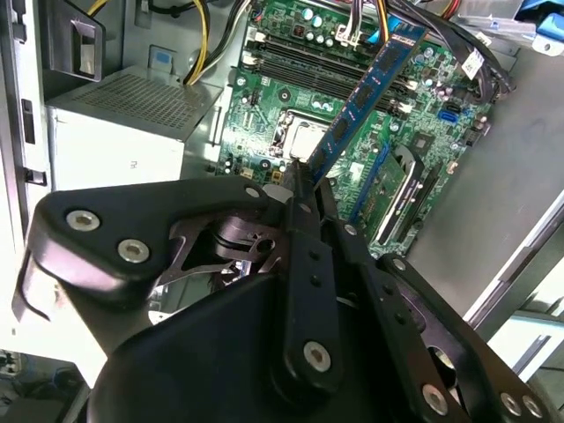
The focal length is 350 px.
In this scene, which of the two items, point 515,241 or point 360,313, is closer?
point 360,313

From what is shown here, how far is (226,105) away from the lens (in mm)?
346

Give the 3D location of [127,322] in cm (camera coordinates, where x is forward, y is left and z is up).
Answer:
(6.9, 3.0, -2.3)

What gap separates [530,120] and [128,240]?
0.329 metres

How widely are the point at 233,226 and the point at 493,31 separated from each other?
0.242m

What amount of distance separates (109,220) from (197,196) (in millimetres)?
27

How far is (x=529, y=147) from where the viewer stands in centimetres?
28.0

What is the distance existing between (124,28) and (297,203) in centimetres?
29.5

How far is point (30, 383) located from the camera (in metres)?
2.080

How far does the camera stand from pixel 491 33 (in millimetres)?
257

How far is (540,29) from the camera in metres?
0.172

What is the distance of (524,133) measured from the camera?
288 millimetres

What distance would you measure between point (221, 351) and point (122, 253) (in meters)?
0.027

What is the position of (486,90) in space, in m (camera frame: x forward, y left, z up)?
(0.268, -0.159, 0.092)

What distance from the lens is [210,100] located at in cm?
30.1

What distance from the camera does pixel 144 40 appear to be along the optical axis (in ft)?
1.054

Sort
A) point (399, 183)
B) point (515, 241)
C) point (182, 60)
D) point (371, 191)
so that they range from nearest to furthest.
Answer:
point (515, 241)
point (399, 183)
point (182, 60)
point (371, 191)

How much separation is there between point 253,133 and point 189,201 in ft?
0.893

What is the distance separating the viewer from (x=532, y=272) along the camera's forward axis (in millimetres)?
237

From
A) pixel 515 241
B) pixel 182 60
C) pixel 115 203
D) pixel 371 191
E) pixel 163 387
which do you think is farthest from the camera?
pixel 371 191

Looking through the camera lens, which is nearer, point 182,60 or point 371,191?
point 182,60

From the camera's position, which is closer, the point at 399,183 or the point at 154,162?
the point at 154,162

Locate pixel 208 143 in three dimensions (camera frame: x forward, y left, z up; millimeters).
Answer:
(350, 73, 66)
